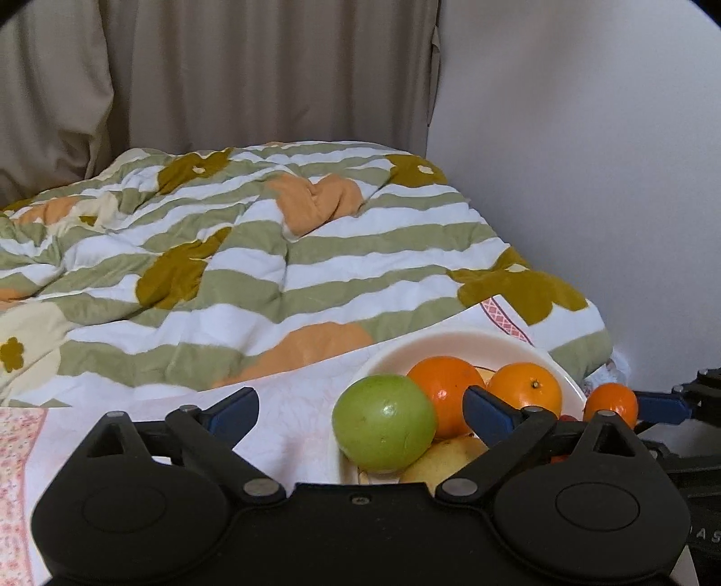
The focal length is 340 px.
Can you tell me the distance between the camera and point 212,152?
0.924 m

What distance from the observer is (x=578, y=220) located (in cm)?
64.9

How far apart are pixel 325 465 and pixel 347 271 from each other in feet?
1.483

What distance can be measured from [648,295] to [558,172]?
36.2cm

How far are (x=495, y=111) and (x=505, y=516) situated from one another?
1021 millimetres

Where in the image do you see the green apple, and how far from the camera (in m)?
(384, 423), 0.161 m

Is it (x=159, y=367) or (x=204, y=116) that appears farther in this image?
(x=204, y=116)

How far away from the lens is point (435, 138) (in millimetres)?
1076

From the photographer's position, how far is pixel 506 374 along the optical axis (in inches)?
8.31

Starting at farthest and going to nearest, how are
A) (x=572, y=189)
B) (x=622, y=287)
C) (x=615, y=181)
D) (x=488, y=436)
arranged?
(x=572, y=189) → (x=622, y=287) → (x=615, y=181) → (x=488, y=436)

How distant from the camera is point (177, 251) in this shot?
1.871ft

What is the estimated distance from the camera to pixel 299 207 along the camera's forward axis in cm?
67.2

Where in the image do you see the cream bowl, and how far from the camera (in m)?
[454, 338], 0.248 m

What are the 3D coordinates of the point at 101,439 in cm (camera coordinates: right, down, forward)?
(-7.7, 3.7, 7.2)

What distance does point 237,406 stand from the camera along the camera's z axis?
12.3cm

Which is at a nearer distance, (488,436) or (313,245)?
(488,436)

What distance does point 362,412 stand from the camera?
0.534ft

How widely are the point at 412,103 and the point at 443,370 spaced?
1194 mm

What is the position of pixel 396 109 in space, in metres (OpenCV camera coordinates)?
(0.139, -0.799, 1.131)
